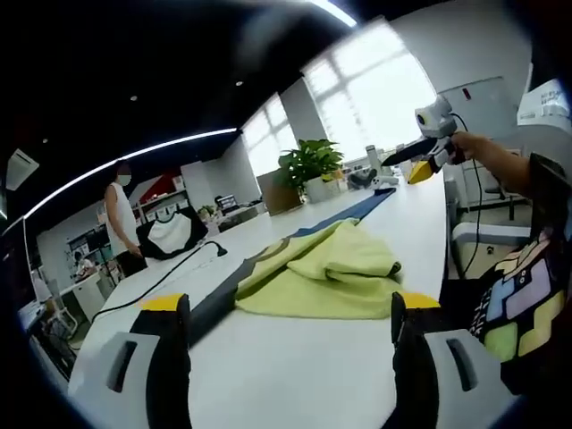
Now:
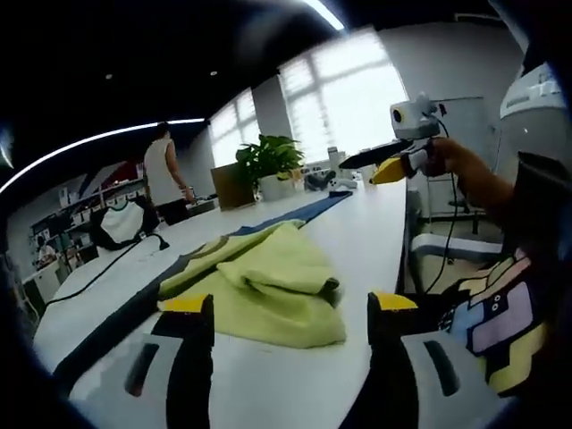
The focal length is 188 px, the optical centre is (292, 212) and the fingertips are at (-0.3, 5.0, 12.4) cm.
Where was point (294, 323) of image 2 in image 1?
[372, 301]
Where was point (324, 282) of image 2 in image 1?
[392, 266]
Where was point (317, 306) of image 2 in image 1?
[388, 285]
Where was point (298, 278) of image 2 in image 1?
[371, 264]
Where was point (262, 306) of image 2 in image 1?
[341, 291]
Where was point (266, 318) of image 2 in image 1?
[345, 300]
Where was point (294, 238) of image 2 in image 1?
[355, 233]
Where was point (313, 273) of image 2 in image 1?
[381, 259]
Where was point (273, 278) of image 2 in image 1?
[351, 266]
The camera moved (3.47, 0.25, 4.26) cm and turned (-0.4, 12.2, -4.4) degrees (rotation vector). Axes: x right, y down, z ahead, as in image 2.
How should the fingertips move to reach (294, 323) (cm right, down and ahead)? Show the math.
In image 1: (372, 301)
Lens distortion: too large to triangulate
Depth ≈ 13.0 cm
Right of the camera ≈ 0.2 cm
Down from the camera ≈ 8.8 cm
From the fingertips = (right, down, depth) − fingertips = (0.2, 8.8, 13.0) − (-0.3, 5.0, 12.4) = (0.5, 3.8, 0.6) cm
Between the fingers? no
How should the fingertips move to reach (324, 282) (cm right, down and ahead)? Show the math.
In image 1: (392, 266)
Lens distortion: too large to triangulate
Depth ≈ 15.3 cm
Right of the camera ≈ 2.8 cm
Down from the camera ≈ 6.1 cm
From the fingertips = (right, down, depth) − fingertips = (2.8, 6.1, 15.3) − (-0.3, 5.0, 12.4) = (3.1, 1.1, 2.9) cm
Between the fingers? no
